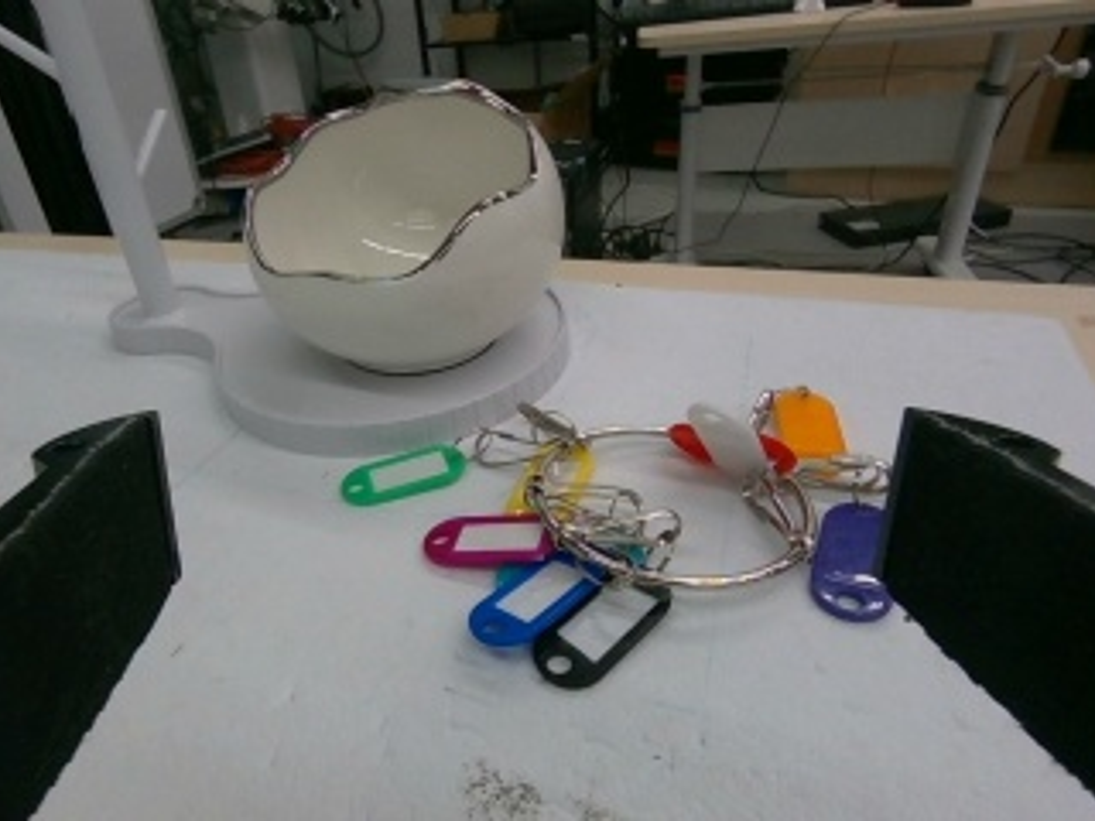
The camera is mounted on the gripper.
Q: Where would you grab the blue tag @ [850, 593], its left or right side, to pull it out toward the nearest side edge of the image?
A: right
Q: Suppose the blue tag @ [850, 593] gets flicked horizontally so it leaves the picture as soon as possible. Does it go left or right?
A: right
